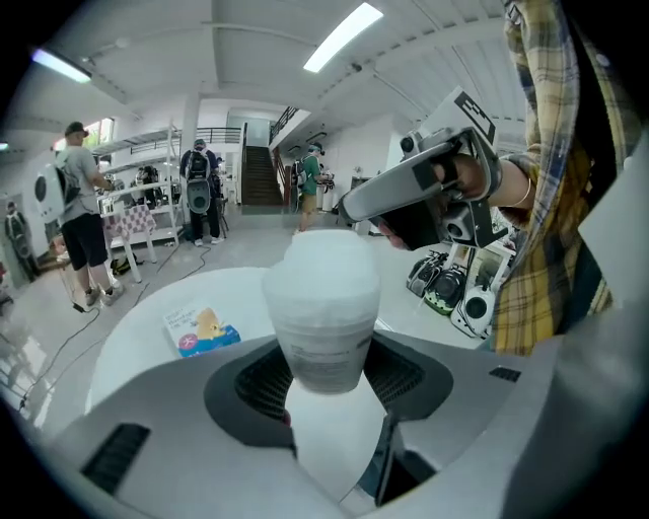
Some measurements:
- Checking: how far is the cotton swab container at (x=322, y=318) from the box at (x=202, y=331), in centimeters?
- About 24.4 centimeters, straight-line.
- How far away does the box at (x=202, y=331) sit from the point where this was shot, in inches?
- 7.2 inches from the camera.
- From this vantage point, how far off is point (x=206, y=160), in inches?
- Approximately 59.8 inches.
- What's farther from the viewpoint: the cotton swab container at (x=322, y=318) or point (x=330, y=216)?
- It's point (x=330, y=216).
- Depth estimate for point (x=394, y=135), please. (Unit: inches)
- Depth: 99.0 inches.
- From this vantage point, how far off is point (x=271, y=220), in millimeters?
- It's roughly 3129 millimeters from the lens.
